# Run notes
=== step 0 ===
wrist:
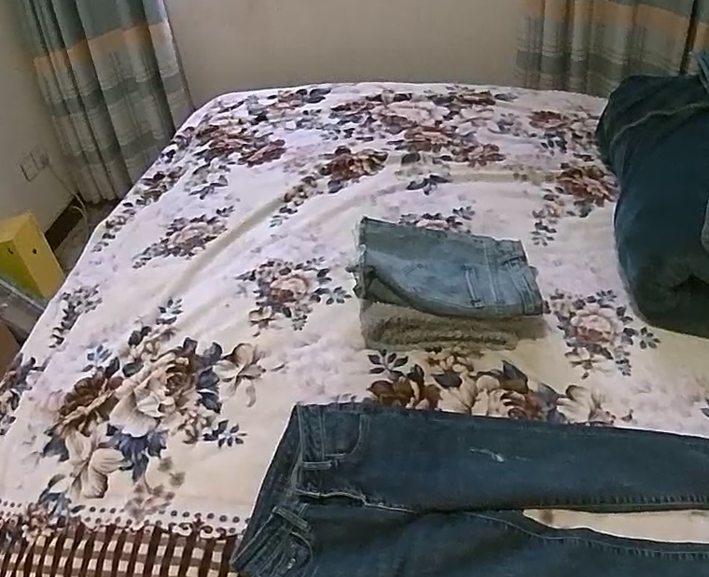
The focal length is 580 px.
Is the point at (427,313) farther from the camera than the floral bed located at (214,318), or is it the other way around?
the floral bed located at (214,318)
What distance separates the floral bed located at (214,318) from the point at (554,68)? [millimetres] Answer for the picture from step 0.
1460 millimetres
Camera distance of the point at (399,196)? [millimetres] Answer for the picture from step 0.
1293 millimetres
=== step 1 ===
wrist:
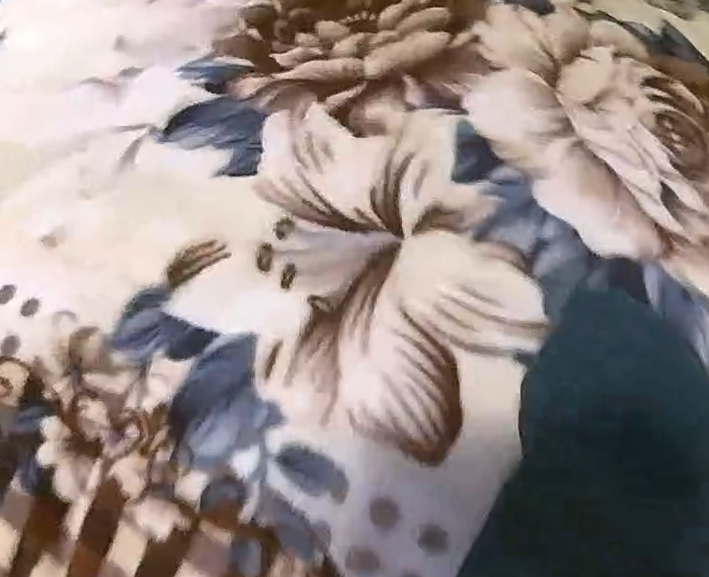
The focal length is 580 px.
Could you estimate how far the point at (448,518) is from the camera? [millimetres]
177 millimetres
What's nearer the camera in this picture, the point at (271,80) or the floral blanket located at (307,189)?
the floral blanket located at (307,189)
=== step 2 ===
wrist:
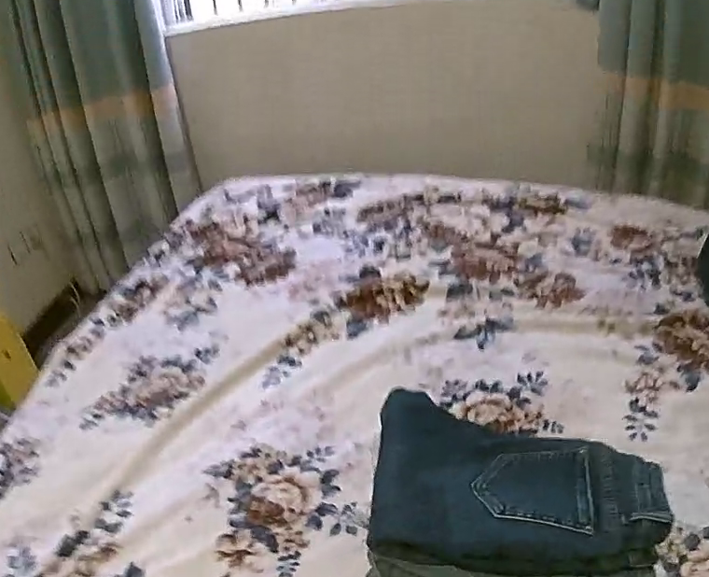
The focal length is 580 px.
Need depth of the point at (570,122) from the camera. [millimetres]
1542 millimetres
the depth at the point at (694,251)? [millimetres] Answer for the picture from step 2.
1112 millimetres
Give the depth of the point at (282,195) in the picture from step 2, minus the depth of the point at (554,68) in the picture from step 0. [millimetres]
-296 millimetres
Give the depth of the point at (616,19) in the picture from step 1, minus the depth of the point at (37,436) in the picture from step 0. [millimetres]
-586 millimetres
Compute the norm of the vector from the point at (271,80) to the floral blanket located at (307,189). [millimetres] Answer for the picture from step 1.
78 millimetres
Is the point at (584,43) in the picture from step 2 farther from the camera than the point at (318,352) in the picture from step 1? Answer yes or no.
yes
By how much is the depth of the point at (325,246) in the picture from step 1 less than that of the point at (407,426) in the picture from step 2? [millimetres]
373 millimetres
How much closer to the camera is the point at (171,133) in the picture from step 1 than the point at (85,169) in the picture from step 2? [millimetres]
1594 millimetres
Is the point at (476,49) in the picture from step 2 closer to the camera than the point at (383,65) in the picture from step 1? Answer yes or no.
no
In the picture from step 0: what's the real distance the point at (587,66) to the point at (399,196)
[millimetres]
1030 millimetres
